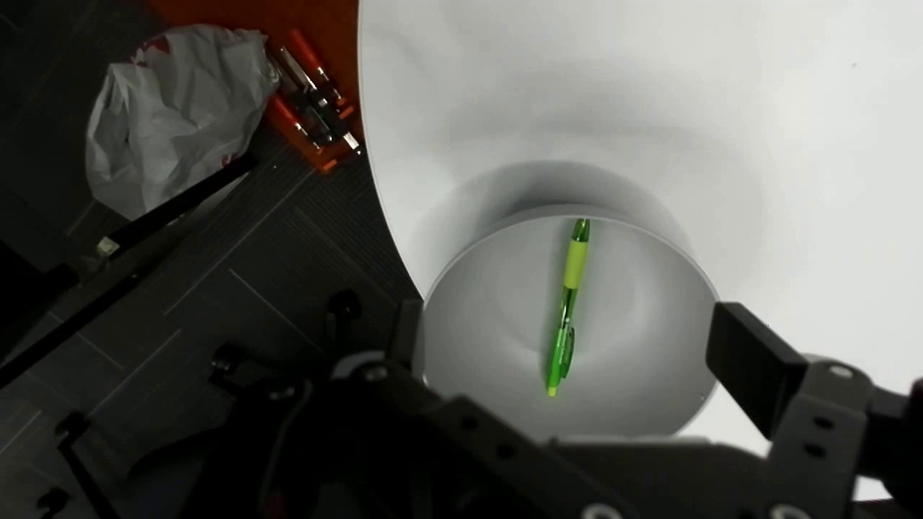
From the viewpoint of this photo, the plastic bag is 0.81m away.
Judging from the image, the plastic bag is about 0.34m long.
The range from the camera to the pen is 0.33m.
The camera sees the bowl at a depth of 0.34m.
